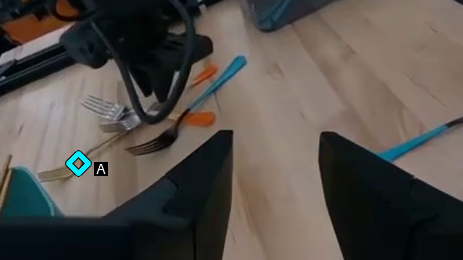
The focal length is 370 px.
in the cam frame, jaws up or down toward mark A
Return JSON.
{"value": "down"}

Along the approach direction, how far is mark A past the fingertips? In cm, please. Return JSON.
{"value_cm": 30}

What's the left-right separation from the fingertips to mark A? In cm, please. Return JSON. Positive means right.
{"right_cm": -23}

